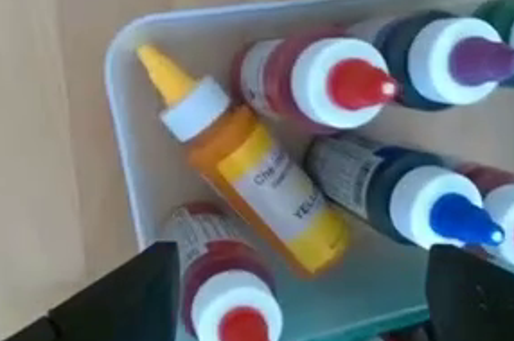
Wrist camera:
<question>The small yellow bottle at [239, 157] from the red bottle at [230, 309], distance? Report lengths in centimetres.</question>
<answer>7</answer>
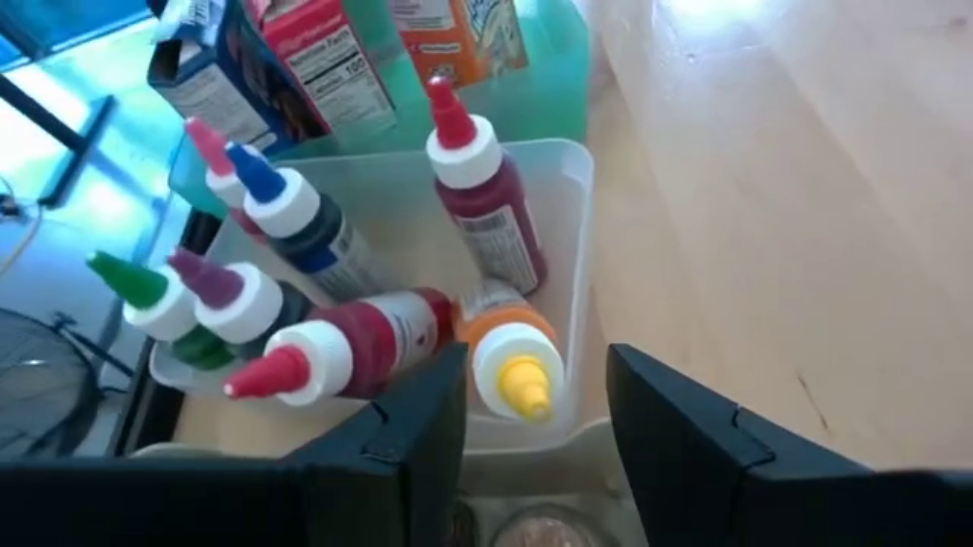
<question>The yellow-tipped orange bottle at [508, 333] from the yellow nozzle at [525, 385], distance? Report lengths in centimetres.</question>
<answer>2</answer>
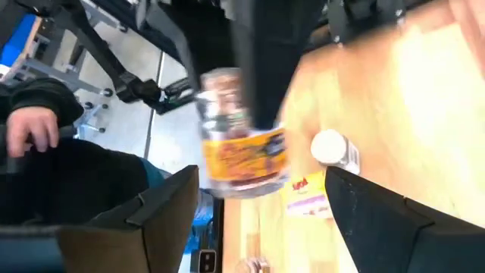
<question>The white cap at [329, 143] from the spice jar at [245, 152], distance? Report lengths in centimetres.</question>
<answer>26</answer>
